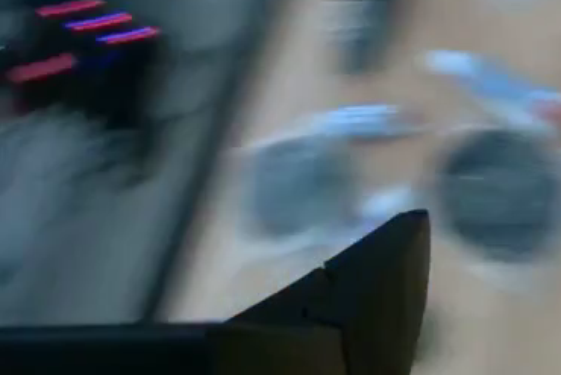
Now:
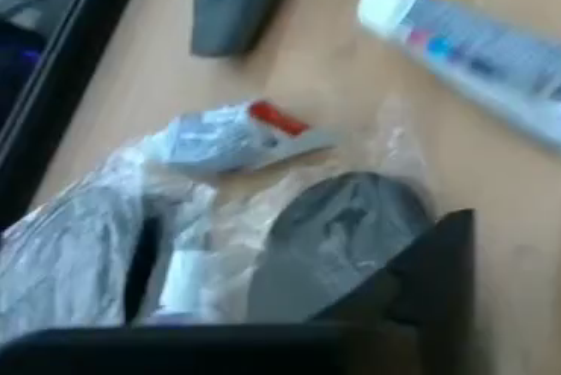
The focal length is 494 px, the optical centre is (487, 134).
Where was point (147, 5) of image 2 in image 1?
[289, 30]
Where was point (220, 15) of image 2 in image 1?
[356, 54]
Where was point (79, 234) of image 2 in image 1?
[288, 168]
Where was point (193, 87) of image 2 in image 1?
[330, 88]
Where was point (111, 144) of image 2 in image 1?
[276, 118]
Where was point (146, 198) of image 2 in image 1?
[322, 151]
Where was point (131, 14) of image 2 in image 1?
[276, 34]
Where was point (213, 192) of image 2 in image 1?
[352, 149]
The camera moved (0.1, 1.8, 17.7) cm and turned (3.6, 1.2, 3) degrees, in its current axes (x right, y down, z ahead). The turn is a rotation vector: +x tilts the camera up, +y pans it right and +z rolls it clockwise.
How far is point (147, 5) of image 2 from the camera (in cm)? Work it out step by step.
Match in image 1: (289, 30)
Lens distortion: small
Corrected for the turn = (289, 30) rotated by (-3.6, -1.2, -3) degrees = (275, 72)
Disparity in x = 275 - 147 = 128 px
Pixels from centre = 275 - 487 = -212 px
Depth = (focal length · move right - pixels from centre · move ahead) / disparity = (494 · 0.1 - (-212) · 17.7) / 128 = (49.4 - (-3752.4)) / 128 = 3801.8 / 128 = 29.7 cm
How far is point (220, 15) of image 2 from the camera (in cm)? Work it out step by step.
Match in image 1: (356, 54)
Lens distortion: small
Corrected for the turn = (356, 54) rotated by (-3.6, -1.2, -3) degrees = (343, 92)
Disparity in x = 343 - 220 = 123 px
Pixels from centre = 343 - 487 = -144 px
Depth = (focal length · move right - pixels from centre · move ahead) / disparity = (494 · 0.1 - (-144) · 17.7) / 123 = (49.4 - (-2548.8)) / 123 = 2598.2 / 123 = 21.1 cm
